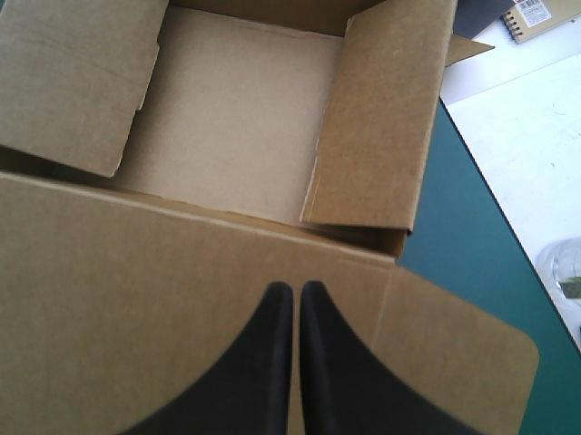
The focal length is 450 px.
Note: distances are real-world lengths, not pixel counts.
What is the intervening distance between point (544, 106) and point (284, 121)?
34.0 centimetres

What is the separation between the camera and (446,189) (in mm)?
431

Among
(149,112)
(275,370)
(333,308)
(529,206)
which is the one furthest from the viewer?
(529,206)

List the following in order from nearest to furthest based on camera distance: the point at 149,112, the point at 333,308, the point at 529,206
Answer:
1. the point at 333,308
2. the point at 149,112
3. the point at 529,206

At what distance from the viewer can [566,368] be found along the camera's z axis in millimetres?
388

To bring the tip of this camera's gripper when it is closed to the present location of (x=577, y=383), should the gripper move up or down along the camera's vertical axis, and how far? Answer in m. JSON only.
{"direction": "down", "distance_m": 0.128}

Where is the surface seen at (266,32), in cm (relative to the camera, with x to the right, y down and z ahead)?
(-2.1, -14.7, 40.2)

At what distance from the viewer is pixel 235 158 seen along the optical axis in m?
0.377

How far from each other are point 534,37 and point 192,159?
47.7 centimetres

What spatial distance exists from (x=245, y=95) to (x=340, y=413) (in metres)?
0.350

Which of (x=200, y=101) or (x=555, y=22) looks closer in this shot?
(x=200, y=101)

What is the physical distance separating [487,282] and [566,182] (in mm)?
188

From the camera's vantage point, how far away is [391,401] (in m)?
0.067

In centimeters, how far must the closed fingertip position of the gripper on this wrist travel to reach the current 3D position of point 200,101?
30.1

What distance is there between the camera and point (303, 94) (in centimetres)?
38.8

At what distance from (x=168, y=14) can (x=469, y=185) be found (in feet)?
1.058

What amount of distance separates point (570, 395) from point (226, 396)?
1.389 ft

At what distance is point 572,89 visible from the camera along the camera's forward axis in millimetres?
537

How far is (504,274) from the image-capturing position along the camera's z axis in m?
0.413

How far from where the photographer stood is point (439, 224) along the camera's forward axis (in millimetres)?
422

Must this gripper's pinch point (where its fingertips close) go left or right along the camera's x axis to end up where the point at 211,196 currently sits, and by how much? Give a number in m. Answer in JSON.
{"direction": "left", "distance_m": 0.066}

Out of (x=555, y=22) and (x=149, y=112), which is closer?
(x=149, y=112)

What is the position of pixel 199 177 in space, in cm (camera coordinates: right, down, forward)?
(-7.5, -1.6, 37.4)

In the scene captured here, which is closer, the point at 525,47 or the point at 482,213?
the point at 482,213

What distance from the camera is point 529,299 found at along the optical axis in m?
0.407

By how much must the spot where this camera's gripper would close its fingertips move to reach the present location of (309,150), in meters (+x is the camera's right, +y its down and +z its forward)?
(0.015, -0.071, 0.255)

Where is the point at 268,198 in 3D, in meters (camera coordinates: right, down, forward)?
(-0.018, 0.001, 0.369)
